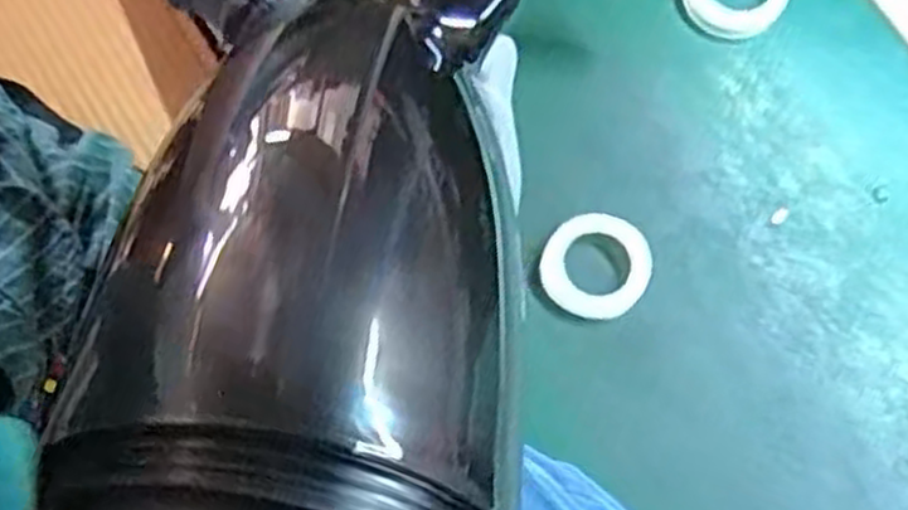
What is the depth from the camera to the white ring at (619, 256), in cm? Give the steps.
Edge pixels: (535, 267), (653, 267)
Physical size parallel to the image plane ≈ 6.6 cm
Apparent size = 653 - 535 = 118 px
Focal length ≈ 970 px
Distance = focal length · physical size / apparent size = 970 · 6.6 / 118 = 54.3 cm
